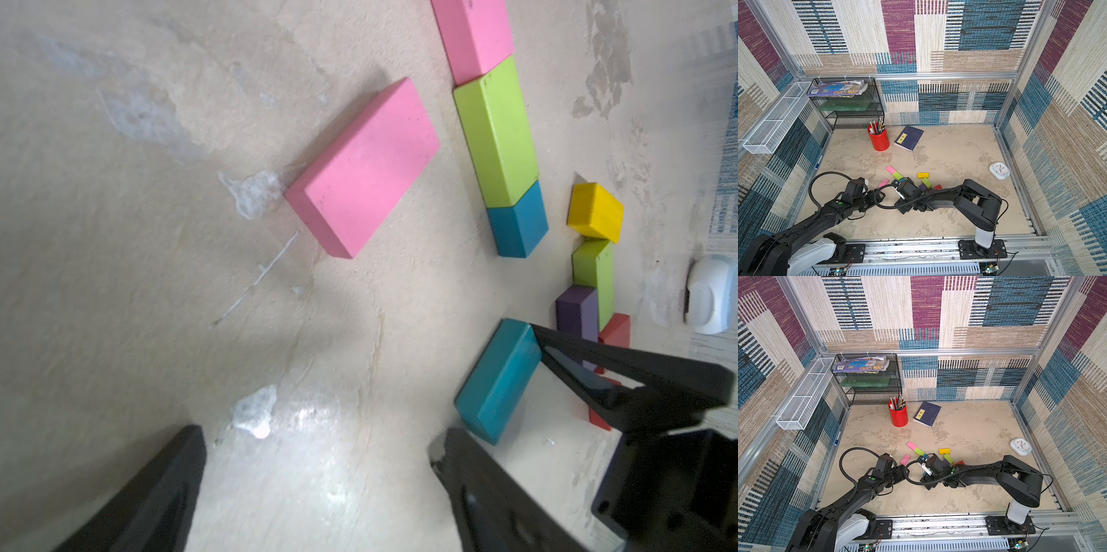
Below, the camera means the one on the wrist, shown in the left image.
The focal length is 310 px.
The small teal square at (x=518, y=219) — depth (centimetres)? Approximately 15.3 cm.
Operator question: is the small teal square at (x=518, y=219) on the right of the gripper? Yep.
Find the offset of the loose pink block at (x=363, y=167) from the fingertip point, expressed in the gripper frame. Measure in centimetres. Right: 1.1 cm; up: 7.1 cm; forward: 4.0 cm.
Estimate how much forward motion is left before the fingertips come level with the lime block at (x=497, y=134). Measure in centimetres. Approximately 8.6 cm.
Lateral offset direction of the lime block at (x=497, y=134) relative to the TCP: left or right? Right.
